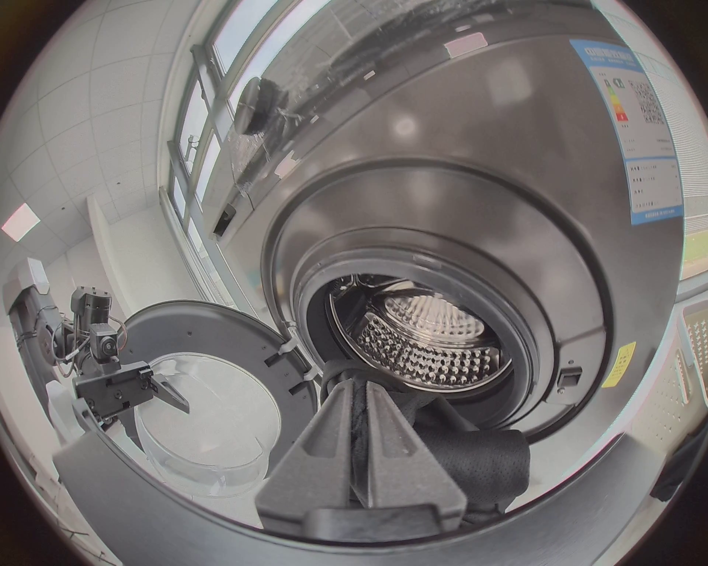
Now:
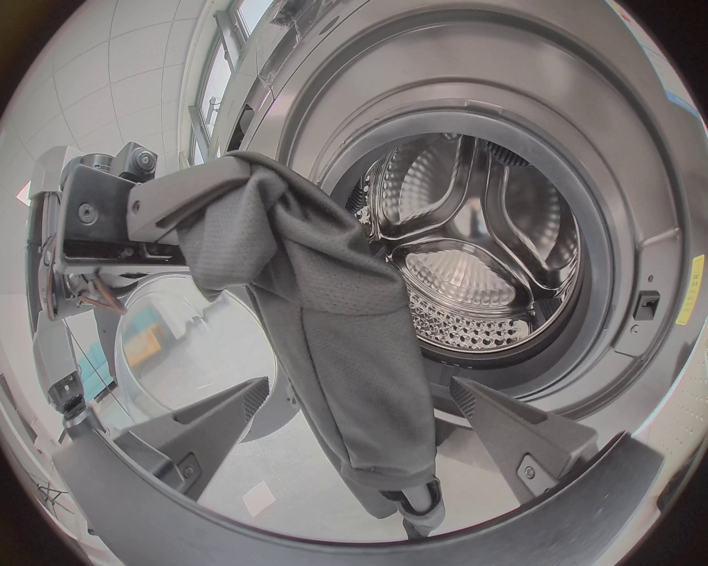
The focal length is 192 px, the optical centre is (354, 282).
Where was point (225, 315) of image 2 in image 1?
[234, 383]
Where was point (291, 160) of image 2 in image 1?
[274, 260]
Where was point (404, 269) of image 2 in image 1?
[384, 311]
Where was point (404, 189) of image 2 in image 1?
hidden
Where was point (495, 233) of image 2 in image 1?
hidden
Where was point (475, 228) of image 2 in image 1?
hidden
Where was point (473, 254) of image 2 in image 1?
[442, 297]
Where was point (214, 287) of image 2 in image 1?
moved
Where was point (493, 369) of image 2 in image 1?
[459, 405]
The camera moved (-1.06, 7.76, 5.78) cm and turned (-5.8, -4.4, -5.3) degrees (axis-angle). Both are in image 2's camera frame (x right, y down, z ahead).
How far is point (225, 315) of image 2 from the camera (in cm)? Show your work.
In image 1: (234, 383)
Lens distortion: too large to triangulate
Estimated depth ≈ 24.2 cm
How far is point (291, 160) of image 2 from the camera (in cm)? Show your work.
In image 1: (274, 260)
Lens distortion: too large to triangulate
Estimated depth ≈ 19.2 cm
